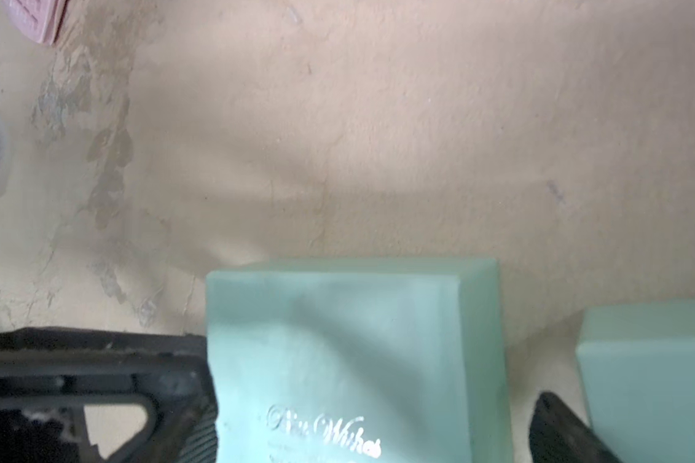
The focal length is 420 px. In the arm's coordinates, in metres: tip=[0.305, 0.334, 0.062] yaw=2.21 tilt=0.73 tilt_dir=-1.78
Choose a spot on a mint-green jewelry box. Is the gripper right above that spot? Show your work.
Mint-green jewelry box: at (348, 336)
Where the gripper would land: (393, 410)
Offset right in the image ≈ -0.012 m
Offset up in the image ≈ 0.015 m
Image right, in the arm's axes = (cos(yaw), sin(yaw)) = (cos(2.21), sin(2.21)) = (-0.597, 0.803)
Image up, in the arm's axes = (-sin(yaw), cos(yaw)) = (-0.803, -0.597)
Move = offset right × image right + offset up × image up = -0.012 × (-0.597, 0.803) + 0.015 × (-0.803, -0.597) = (-0.005, -0.019) m
Target = tip + move = (0.305, 0.334) + (-0.005, -0.019) = (0.300, 0.315) m
Distance to move = √((-0.005)² + (-0.019)²) = 0.01965 m
Lined up (within 0.02 m)? 0.01965 < 0.02, so yes
